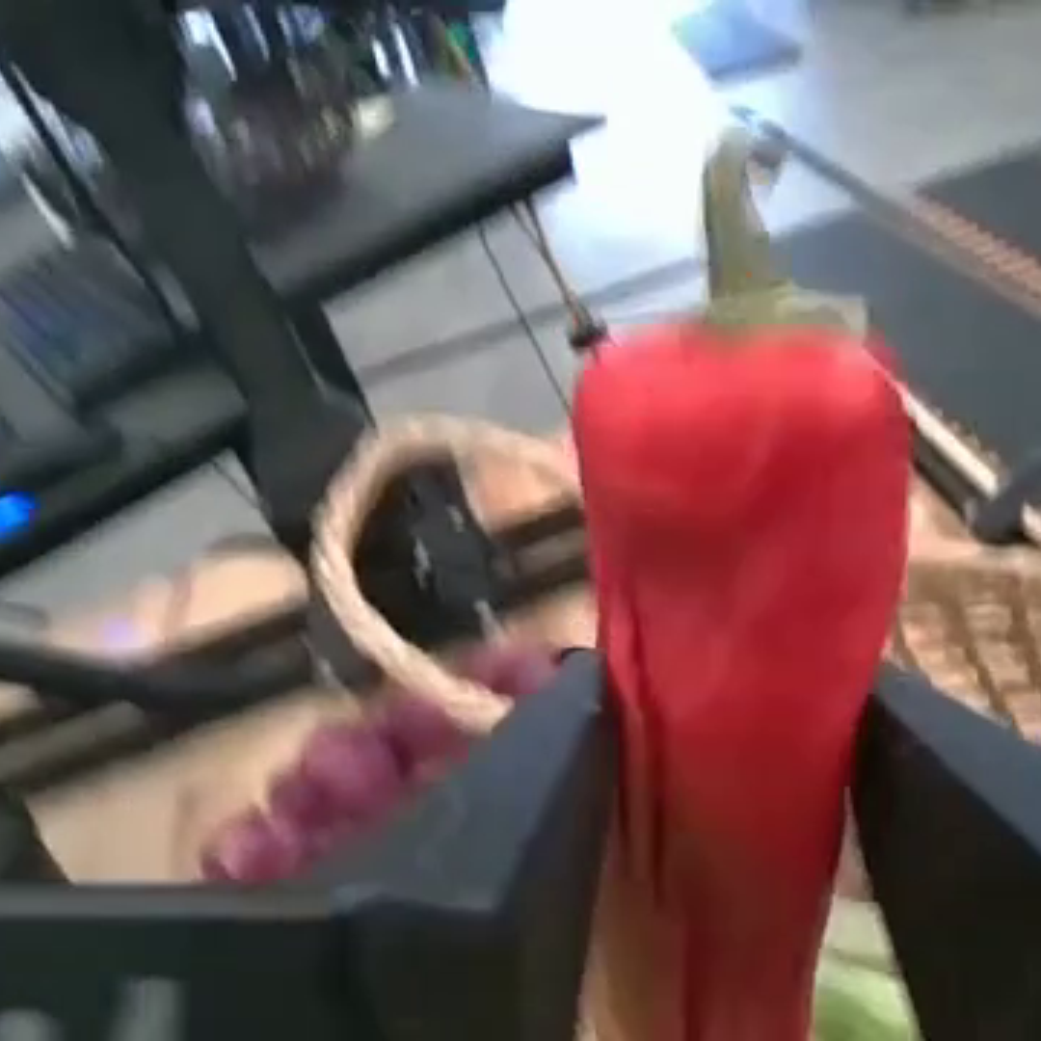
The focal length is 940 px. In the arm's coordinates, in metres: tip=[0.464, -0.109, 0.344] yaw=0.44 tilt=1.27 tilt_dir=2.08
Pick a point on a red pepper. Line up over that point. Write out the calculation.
Red pepper: at (735, 550)
Going straight down, the gripper lands at: (731, 684)
Error right in the image ≈ 0.005 m
Error up in the image ≈ -0.015 m (measured parallel to the ground, though from here the point appears above the landing spot)
Image right, in the arm's axes = (cos(yaw), sin(yaw)) = (cos(0.44), sin(0.44)) = (0.905, 0.426)
Image up, in the arm's axes = (-sin(yaw), cos(yaw)) = (-0.426, 0.905)
Move = error right × image right + error up × image up = 0.005 × (0.905, 0.426) + (-0.015) × (-0.426, 0.905) = (0.011, -0.011) m
New position = tip + move = (0.464, -0.109) + (0.011, -0.011) = (0.475, -0.120) m
Length of the move = √(0.011² + (-0.011)²) = 0.016 m
Lined up before moving (within 0.02 m)? 0.016 < 0.02, so yes
